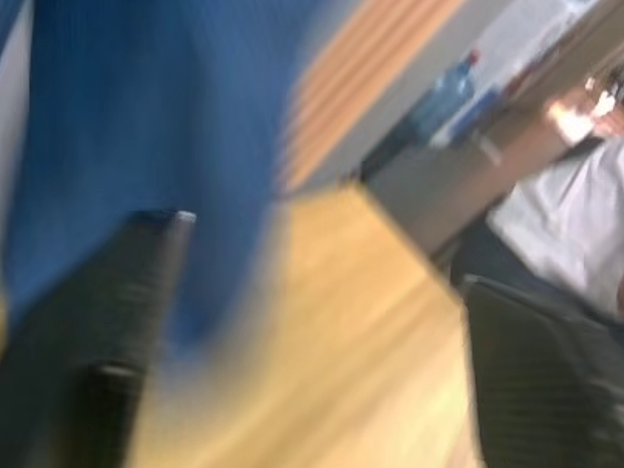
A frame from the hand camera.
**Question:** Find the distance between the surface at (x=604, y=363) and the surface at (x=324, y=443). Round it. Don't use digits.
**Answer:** Twenty-three centimetres.

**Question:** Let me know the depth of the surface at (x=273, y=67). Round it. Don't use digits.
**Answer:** Twelve centimetres.

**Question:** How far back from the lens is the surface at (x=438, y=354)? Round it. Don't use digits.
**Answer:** Thirty-seven centimetres.

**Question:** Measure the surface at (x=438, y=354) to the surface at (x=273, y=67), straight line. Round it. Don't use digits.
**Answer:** Twenty-eight centimetres.

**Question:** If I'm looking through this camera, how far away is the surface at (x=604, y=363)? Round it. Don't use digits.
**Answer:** Seven centimetres.

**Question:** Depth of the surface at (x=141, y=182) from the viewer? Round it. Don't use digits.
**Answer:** Twelve centimetres.

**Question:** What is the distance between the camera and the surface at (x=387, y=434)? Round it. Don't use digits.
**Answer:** Thirty-one centimetres.

